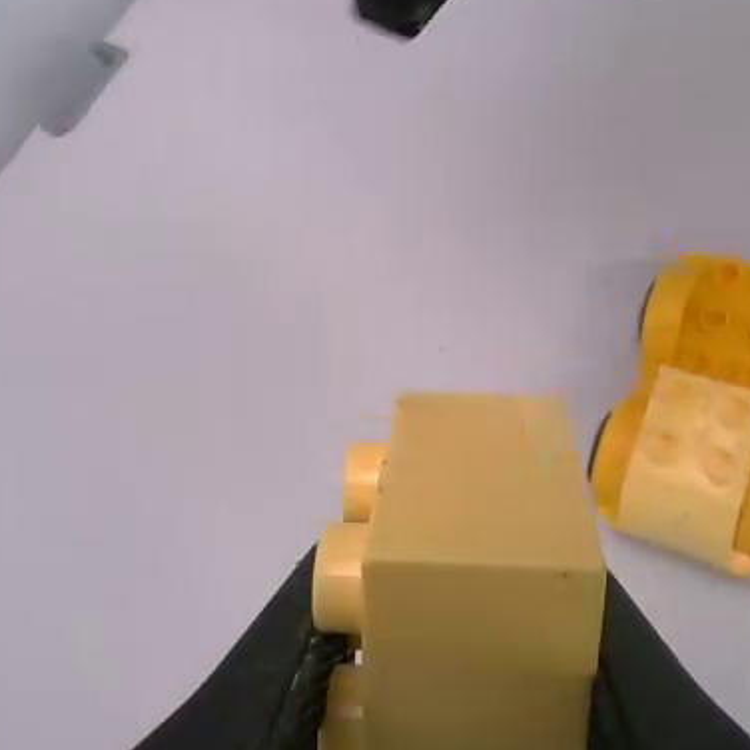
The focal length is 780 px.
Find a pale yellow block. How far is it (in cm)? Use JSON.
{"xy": [699, 435], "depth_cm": 21.5}
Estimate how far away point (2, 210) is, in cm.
43.7
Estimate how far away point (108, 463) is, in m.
0.334
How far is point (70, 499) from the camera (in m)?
0.334
